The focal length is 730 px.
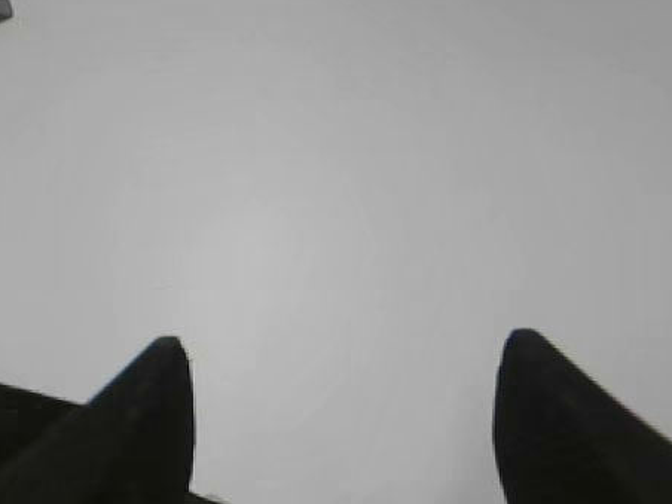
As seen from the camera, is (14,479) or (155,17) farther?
(155,17)

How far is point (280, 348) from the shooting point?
0.331 m

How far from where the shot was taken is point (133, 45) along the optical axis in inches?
15.87

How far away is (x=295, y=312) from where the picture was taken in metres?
0.337

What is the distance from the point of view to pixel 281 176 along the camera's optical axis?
36.5 centimetres

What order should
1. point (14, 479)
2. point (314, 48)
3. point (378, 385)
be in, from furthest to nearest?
point (314, 48)
point (378, 385)
point (14, 479)

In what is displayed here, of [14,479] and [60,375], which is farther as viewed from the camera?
[60,375]

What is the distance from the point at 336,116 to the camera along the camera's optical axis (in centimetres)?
37.6

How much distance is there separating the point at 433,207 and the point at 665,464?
27.6 centimetres

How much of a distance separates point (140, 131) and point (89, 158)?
0.029 m

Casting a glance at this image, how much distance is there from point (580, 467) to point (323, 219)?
0.274 m

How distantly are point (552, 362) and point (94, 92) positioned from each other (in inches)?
13.54

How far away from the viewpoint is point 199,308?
1.118ft

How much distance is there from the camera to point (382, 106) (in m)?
0.377

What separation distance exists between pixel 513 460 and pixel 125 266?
0.897ft

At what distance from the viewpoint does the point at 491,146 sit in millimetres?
363

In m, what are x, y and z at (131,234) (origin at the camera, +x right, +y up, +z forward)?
(-0.099, 0.009, 0.358)

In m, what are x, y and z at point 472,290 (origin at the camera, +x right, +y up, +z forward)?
(0.063, -0.018, 0.335)

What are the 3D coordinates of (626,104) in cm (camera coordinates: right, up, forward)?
(14.7, 7.5, 36.7)

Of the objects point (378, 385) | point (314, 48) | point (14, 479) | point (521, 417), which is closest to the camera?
point (14, 479)

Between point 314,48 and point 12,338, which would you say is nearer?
point 12,338

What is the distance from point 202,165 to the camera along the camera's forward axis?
37.1 cm

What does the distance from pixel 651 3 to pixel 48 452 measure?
39.9 centimetres
